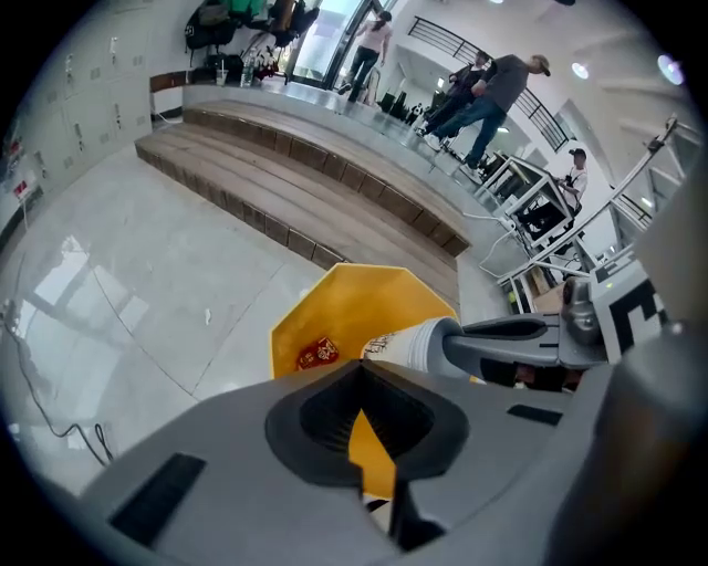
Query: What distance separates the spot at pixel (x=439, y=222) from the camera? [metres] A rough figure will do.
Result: It's roughly 0.61 m from the lens.
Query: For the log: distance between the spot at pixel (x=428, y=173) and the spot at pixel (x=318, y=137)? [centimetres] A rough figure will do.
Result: The distance is about 58 cm.
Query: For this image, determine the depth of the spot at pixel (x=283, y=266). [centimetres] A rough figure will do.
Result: Looks like 45 cm.
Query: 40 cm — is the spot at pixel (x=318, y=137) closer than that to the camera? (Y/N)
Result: N
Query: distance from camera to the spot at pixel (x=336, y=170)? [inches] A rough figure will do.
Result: 23 in, roughly.
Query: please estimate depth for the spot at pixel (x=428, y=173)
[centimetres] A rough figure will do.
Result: 76 cm or so.
